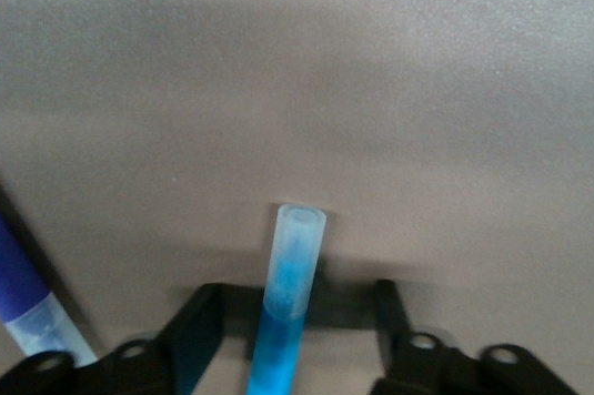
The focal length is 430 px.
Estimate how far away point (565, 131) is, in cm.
13.6
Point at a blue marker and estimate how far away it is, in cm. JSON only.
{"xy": [283, 310], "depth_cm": 14.1}
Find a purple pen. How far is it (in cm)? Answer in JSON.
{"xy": [12, 271], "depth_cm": 13.6}
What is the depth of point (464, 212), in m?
0.144
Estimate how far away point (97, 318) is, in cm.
15.3
